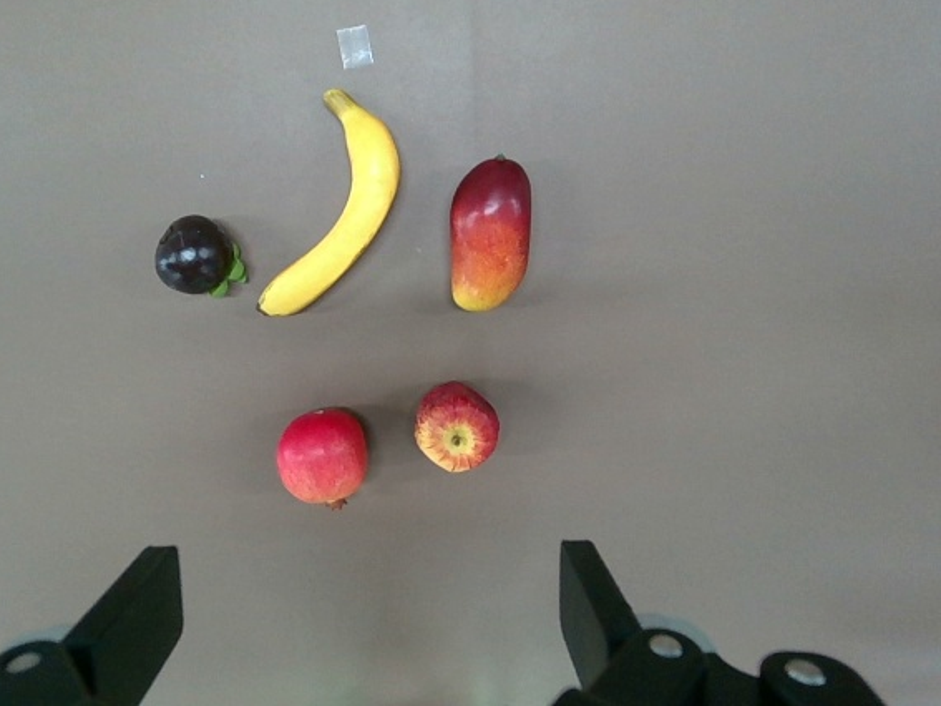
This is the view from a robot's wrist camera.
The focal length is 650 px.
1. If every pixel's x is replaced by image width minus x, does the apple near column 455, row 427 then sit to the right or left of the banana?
left
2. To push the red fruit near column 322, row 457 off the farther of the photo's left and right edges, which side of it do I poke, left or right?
left
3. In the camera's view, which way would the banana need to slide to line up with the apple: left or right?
right
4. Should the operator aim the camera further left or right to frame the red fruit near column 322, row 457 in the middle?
left
